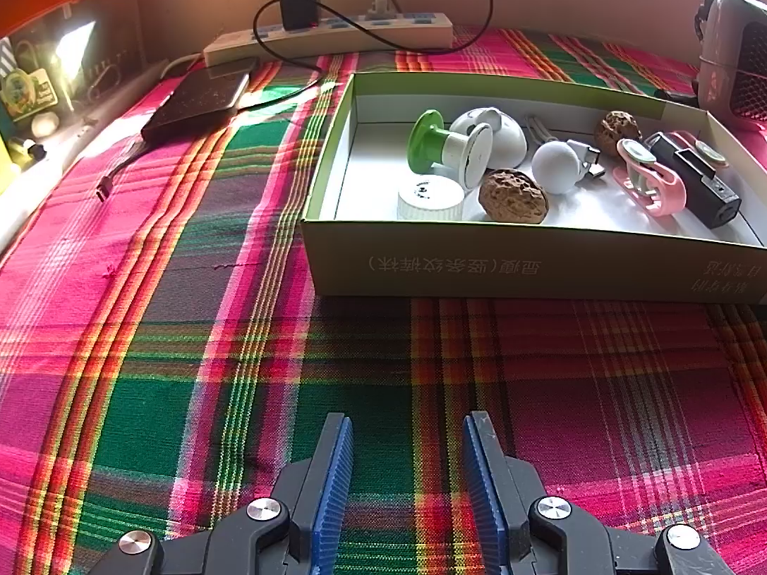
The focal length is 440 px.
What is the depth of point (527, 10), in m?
0.433
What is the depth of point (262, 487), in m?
0.116
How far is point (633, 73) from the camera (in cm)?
36.9
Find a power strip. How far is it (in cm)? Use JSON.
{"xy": [333, 35], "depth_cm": 35.5}
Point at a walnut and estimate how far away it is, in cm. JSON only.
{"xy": [509, 194], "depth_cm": 16.6}
